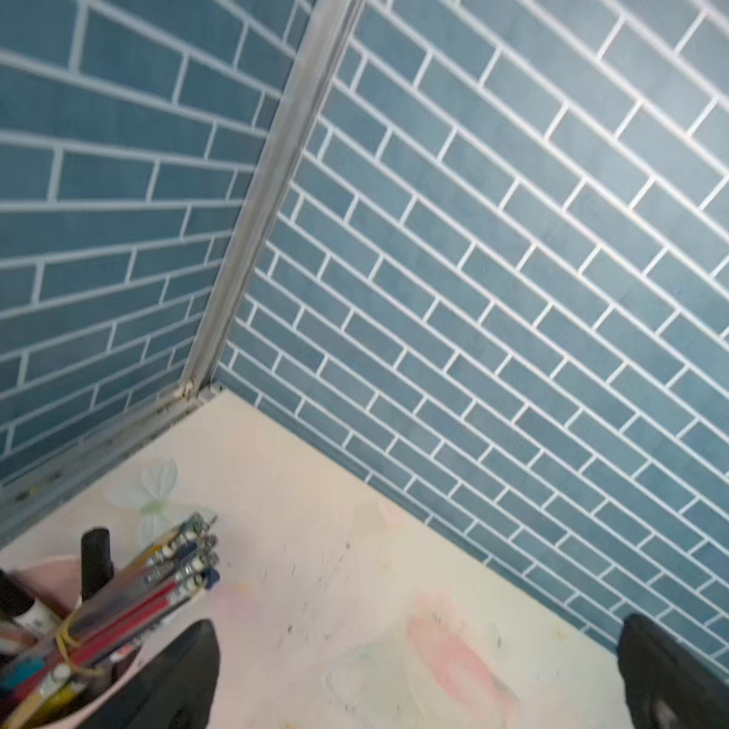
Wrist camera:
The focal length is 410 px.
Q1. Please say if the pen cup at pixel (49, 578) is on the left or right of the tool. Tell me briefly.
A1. Left, no doubt.

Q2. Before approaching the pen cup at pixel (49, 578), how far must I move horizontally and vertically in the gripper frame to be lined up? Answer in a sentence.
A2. It's 241 millimeters left and 134 millimeters down in the gripper's frame.

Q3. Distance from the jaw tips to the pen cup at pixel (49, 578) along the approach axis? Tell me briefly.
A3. Around 124 millimeters forward.

